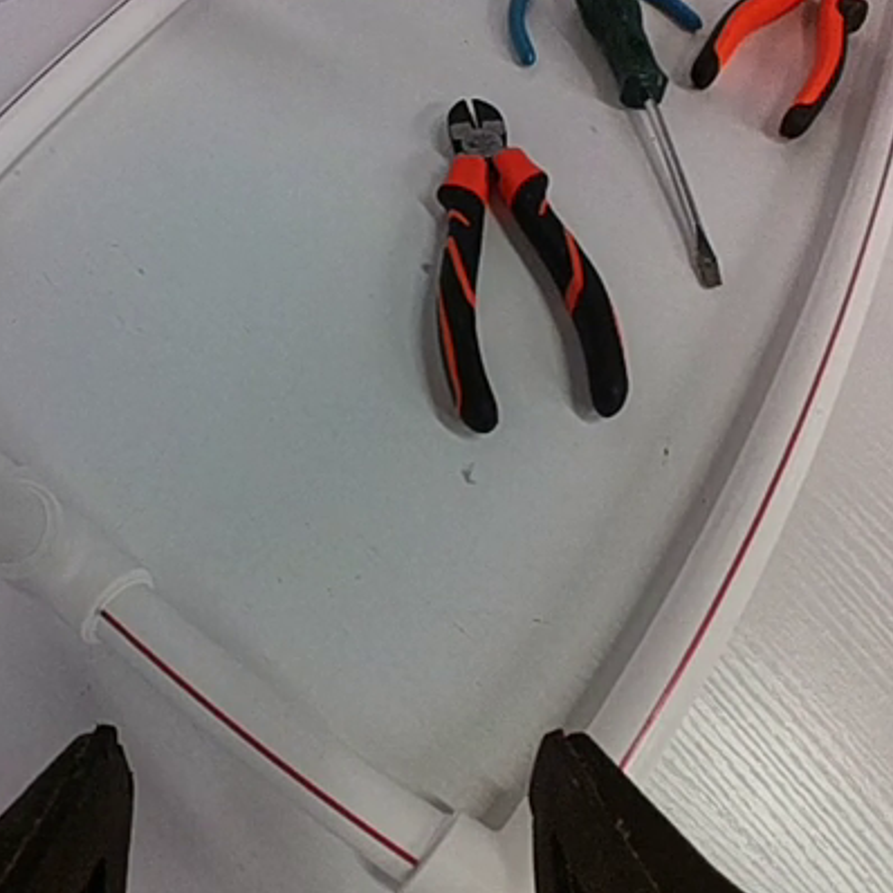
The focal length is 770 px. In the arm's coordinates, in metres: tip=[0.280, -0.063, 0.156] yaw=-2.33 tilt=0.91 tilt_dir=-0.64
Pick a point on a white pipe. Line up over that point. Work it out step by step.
White pipe: pixel (391, 824)
Spot straight below the gripper: (406, 759)
Error right in the picture ≈ -0.003 m
Error up in the picture ≈ -0.019 m
Picture right, in the arm's axes = (cos(yaw), sin(yaw)) = (cos(-2.33), sin(-2.33)) = (-0.688, -0.725)
Picture up, in the arm's axes = (-sin(yaw), cos(yaw)) = (0.725, -0.688)
Move = error right * picture right + error up * picture up = -0.003 * (-0.688, -0.725) + (-0.019) * (0.725, -0.688) = (-0.012, 0.015) m
New position = tip + move = (0.280, -0.063) + (-0.012, 0.015) = (0.268, -0.048) m
Distance to move = sqrt((-0.012)^2 + 0.015^2) = 0.019 m
Lined up to begin with (within 0.02 m)? 0.019 < 0.02, so yes
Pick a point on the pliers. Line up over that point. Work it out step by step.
Pliers: pixel (485, 155)
Spot straight below the gripper: (406, 759)
Error right in the picture ≈ 0.043 m
Error up in the picture ≈ 0.232 m
Picture right, in the arm's axes = (cos(yaw), sin(yaw)) = (cos(-2.33), sin(-2.33)) = (-0.688, -0.725)
Picture up, in the arm's axes = (-sin(yaw), cos(yaw)) = (0.725, -0.688)
Move = error right * picture right + error up * picture up = 0.043 * (-0.688, -0.725) + 0.232 * (0.725, -0.688) = (0.139, -0.191) m
New position = tip + move = (0.280, -0.063) + (0.139, -0.191) = (0.419, -0.254) m
Distance to move = sqrt(0.139^2 + (-0.191)^2) = 0.236 m
Lined up to begin with (within 0.02 m)? 0.236 >= 0.02, so no
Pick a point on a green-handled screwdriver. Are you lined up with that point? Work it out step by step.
Green-handled screwdriver: pixel (611, 10)
Spot straight below the gripper: (406, 759)
Error right in the picture ≈ 0.117 m
Error up in the picture ≈ 0.320 m
Picture right, in the arm's axes = (cos(yaw), sin(yaw)) = (cos(-2.33), sin(-2.33)) = (-0.688, -0.725)
Picture up, in the arm's axes = (-sin(yaw), cos(yaw)) = (0.725, -0.688)
Move = error right * picture right + error up * picture up = 0.117 * (-0.688, -0.725) + 0.320 * (0.725, -0.688) = (0.152, -0.305) m
New position = tip + move = (0.280, -0.063) + (0.152, -0.305) = (0.432, -0.368) m
Distance to move = sqrt(0.152^2 + (-0.305)^2) = 0.341 m
Lined up (within 0.02 m)? 0.341 >= 0.02, so no
